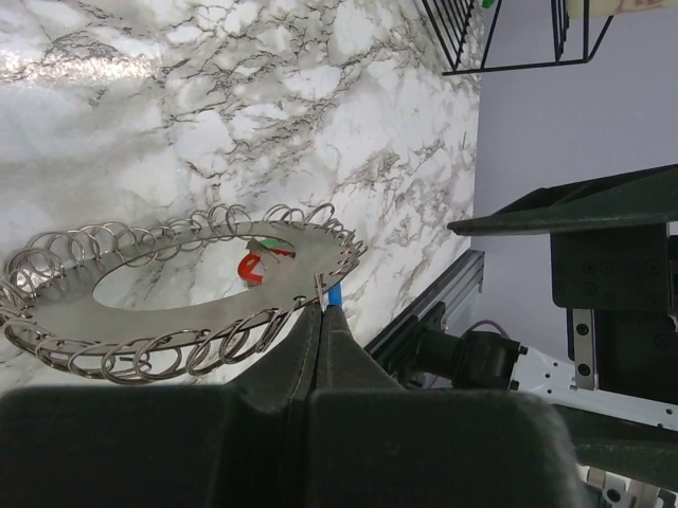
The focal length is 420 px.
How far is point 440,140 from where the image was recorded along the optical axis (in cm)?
57.7

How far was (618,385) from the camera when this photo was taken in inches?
7.87

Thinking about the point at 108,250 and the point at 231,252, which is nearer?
the point at 108,250

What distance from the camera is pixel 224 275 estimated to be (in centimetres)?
29.3

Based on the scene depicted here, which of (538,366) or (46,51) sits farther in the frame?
(538,366)

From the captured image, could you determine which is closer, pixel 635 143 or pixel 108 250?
pixel 108 250

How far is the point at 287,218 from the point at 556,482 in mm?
317

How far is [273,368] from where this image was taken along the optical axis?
0.282 ft

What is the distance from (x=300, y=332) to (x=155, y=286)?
171mm

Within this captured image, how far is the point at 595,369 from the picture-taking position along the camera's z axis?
0.664ft

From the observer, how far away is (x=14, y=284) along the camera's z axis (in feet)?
0.61

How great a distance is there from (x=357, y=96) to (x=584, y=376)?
0.994 feet

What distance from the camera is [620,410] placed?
45.2 centimetres

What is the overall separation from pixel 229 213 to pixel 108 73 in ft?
0.35

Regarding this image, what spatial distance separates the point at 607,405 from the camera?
0.46m

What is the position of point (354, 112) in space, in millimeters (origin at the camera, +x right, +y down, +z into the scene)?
(12, -139, 394)

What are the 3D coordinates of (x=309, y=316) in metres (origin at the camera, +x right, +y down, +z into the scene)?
(-0.010, 0.018, 0.126)

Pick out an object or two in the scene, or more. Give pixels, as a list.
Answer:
- keyring (159, 306)
